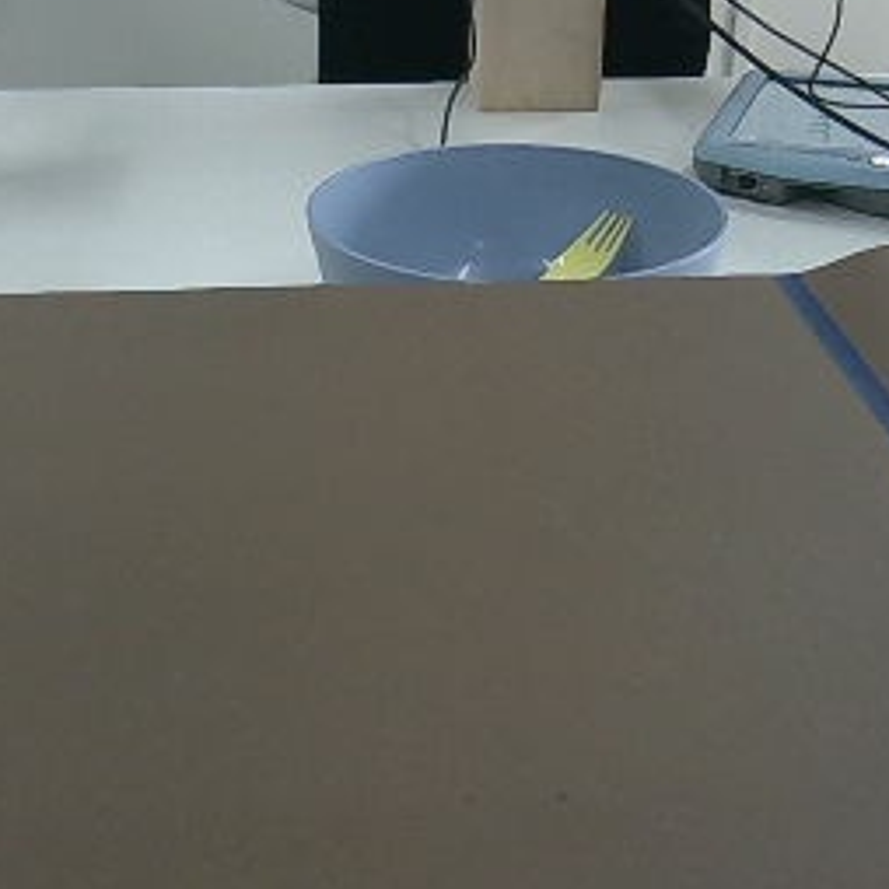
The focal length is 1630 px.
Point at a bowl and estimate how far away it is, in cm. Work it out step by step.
Location: (491, 208)
Edge pixels: (306, 213), (722, 213)
Size in the image = 722 − 306 = 416 px
True size ≈ 19.5 cm
Distance = focal length × true size ÷ size in the image = 1630 × 19.5 ÷ 416 = 76.4 cm
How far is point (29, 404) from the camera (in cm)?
56.0
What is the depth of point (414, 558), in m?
0.474
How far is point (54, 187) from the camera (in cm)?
107.0
